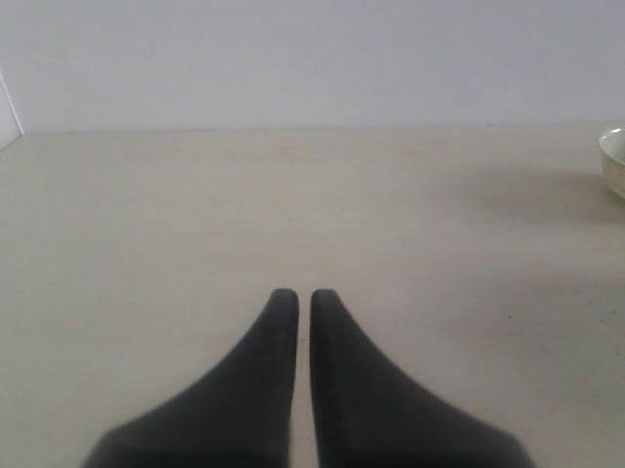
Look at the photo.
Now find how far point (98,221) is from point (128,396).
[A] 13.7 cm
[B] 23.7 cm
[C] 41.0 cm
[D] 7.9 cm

[B]

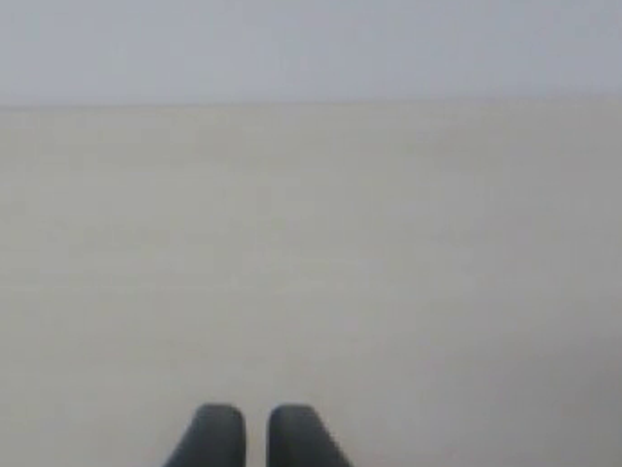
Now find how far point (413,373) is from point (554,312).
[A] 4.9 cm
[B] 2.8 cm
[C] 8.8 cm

[C]

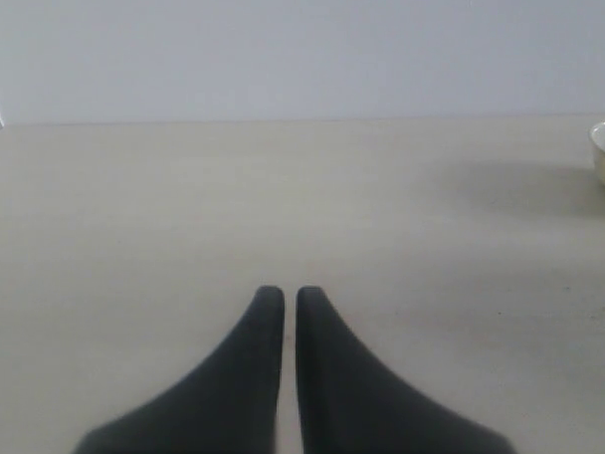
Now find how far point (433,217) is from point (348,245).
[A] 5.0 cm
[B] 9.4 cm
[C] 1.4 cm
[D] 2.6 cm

[B]

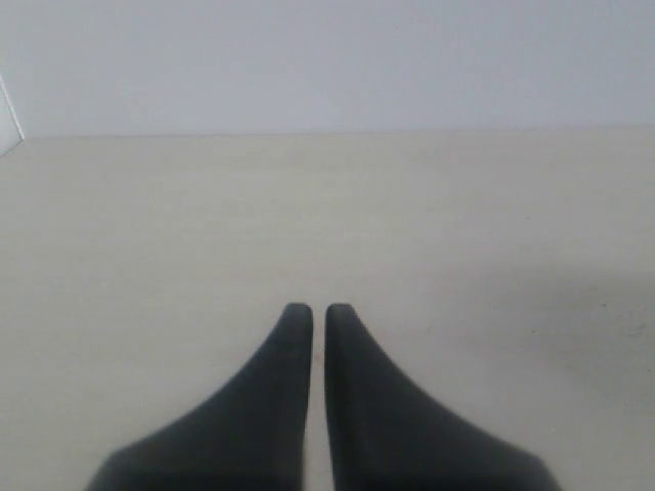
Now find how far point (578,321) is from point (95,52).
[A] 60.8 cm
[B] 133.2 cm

[A]

